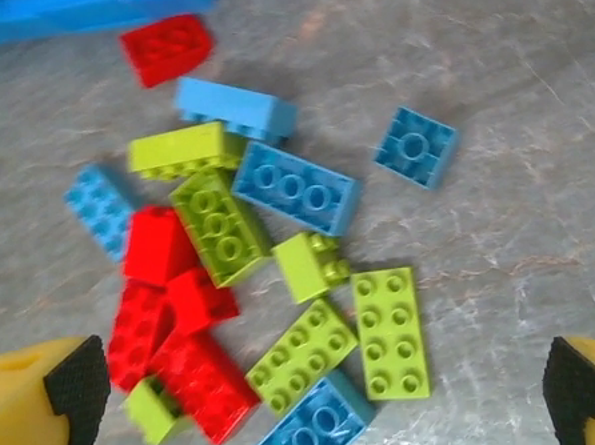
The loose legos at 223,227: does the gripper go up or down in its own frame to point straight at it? Down
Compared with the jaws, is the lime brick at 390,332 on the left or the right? Right
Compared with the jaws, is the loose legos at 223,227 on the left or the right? Left
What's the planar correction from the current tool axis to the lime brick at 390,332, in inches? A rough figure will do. Right: 1 inch, down: 5 inches
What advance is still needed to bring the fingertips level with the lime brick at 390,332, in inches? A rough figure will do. 5 inches
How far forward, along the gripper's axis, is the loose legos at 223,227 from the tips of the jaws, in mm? 185 millimeters
